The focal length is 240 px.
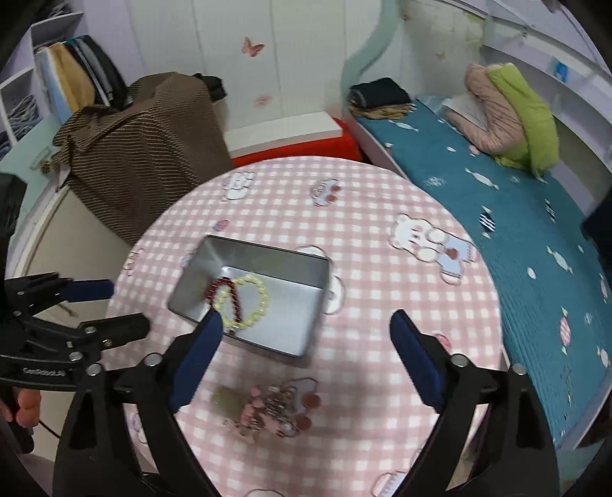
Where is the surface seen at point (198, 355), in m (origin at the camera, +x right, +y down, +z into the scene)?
(-0.044, 0.044, 0.083)

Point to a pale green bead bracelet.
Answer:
(245,302)

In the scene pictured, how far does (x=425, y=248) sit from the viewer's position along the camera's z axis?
285 mm

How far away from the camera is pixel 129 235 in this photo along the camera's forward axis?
80.2cm

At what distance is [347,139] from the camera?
1.128 meters

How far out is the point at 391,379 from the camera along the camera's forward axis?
19.8 centimetres

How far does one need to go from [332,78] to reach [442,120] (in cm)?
71.0

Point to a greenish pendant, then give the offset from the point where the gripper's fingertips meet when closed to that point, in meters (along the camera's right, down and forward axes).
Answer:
(230,398), offset (-0.079, 0.118, 0.070)

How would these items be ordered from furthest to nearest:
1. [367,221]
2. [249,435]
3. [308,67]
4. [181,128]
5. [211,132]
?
[308,67] → [211,132] → [181,128] → [367,221] → [249,435]

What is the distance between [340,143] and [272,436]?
1.220 m

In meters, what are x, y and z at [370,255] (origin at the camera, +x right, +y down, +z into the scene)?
(0.080, 0.009, 0.287)

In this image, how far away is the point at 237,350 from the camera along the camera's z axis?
0.757ft

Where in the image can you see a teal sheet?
[497, 199]

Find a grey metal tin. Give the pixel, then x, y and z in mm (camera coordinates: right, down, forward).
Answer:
(306, 329), at (1, 84, 239)

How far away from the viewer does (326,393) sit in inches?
7.79

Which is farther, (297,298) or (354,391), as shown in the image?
(297,298)

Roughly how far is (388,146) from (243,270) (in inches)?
36.61

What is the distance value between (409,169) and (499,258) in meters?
0.486

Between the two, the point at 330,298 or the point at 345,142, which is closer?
the point at 330,298

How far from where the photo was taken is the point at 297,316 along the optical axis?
24.9cm

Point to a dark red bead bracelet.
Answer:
(222, 293)

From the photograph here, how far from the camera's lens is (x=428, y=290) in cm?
25.0
